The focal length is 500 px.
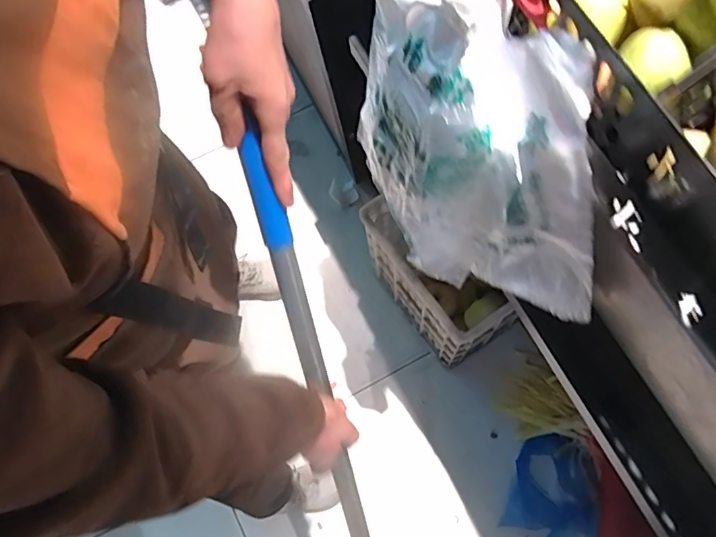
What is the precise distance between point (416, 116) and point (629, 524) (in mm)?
964

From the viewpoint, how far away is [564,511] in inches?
41.73

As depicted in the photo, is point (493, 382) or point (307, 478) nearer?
point (307, 478)

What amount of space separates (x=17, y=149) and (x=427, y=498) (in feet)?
3.694

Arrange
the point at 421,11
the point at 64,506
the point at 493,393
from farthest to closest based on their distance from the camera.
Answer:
the point at 493,393 > the point at 421,11 > the point at 64,506

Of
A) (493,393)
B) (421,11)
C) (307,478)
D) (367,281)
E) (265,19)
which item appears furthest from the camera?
(367,281)

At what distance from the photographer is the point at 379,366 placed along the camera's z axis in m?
1.255

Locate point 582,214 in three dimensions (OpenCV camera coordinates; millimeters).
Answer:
(215, -50, 471)

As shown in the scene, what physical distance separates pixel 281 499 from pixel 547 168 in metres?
0.883

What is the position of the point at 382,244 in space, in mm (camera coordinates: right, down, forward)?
(56, -47, 1075)

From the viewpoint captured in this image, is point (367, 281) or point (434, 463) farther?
point (367, 281)

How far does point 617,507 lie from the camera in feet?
3.302

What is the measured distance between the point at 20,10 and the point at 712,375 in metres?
0.512

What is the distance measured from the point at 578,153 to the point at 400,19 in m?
0.273

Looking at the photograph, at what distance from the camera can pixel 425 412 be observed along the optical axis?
1193 millimetres

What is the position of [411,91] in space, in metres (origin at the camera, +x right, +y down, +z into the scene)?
(0.063, -0.197, 0.584)

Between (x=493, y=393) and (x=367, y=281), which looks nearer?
(x=493, y=393)

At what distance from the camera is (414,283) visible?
100.3 centimetres

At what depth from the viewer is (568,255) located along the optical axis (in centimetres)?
50.7

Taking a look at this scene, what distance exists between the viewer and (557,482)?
1.074m

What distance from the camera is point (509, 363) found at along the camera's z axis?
120.7 cm

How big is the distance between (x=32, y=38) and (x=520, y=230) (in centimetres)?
45.6

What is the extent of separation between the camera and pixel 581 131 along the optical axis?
42.7 cm
